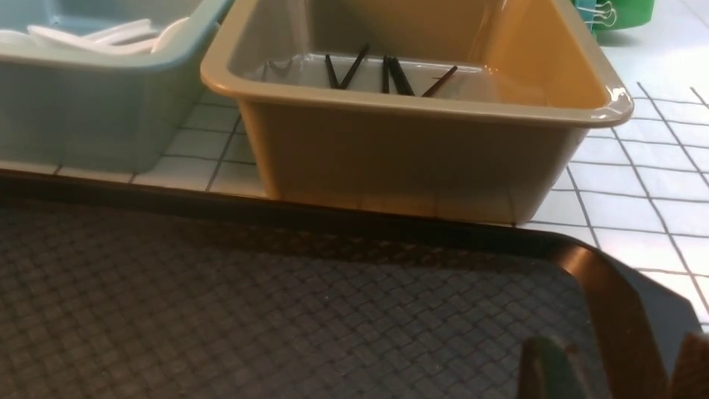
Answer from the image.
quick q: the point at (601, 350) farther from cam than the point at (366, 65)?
no
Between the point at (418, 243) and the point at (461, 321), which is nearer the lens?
The point at (461, 321), by the look of it.
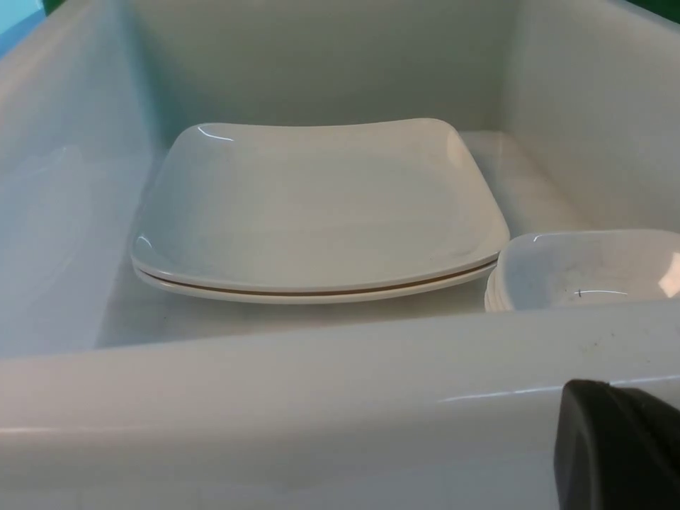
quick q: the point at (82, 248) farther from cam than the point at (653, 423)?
yes
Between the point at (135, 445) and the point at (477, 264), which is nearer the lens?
The point at (135, 445), by the look of it.
